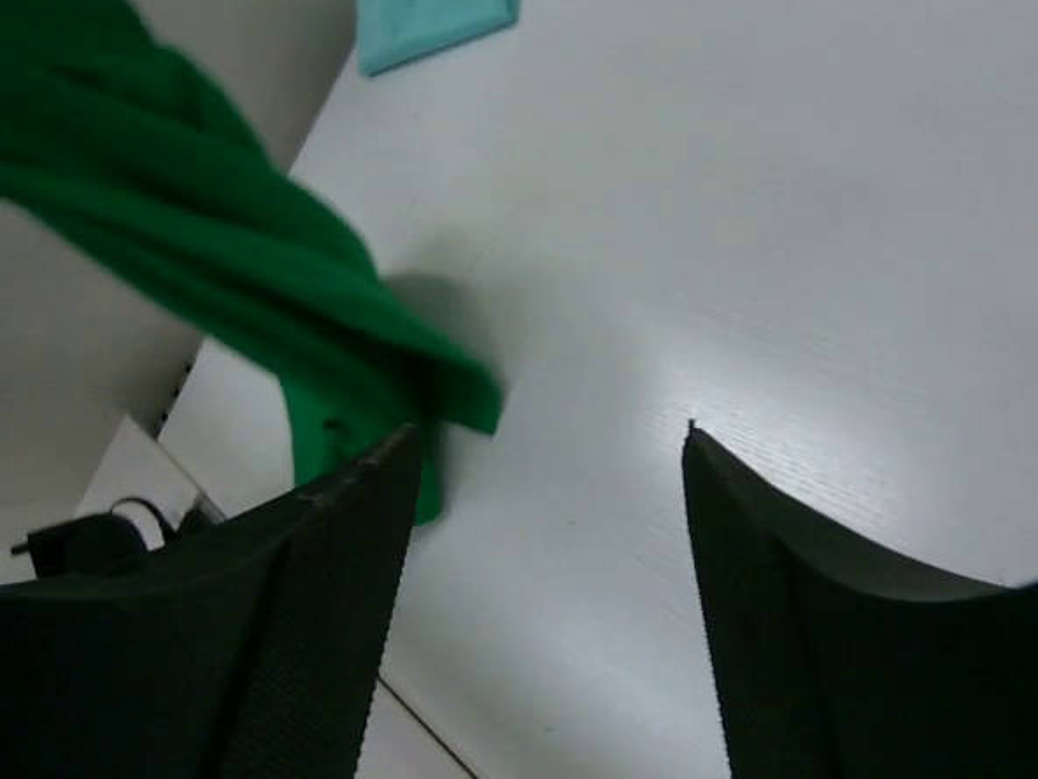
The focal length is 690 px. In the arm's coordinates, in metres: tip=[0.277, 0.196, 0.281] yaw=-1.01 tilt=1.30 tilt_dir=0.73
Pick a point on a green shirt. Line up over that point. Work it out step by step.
Green shirt: pixel (209, 255)
Spot straight below the gripper: (832, 552)
Offset right in the image ≈ -0.228 m
Offset up in the image ≈ 0.131 m
Image right, in the arm's axes = (cos(yaw), sin(yaw)) = (cos(-1.01), sin(-1.01)) = (0.532, -0.847)
Image up, in the arm's axes = (-sin(yaw), cos(yaw)) = (0.847, 0.532)
Move = offset right × image right + offset up × image up = -0.228 × (0.532, -0.847) + 0.131 × (0.847, 0.532) = (-0.010, 0.263) m
Goal = tip + move = (0.277, 0.196) + (-0.010, 0.263) = (0.267, 0.459) m
Length of the move = √((-0.010)² + 0.263²) = 0.263 m
Lined up to begin with (within 0.02 m)? 0.263 ≥ 0.02, so no
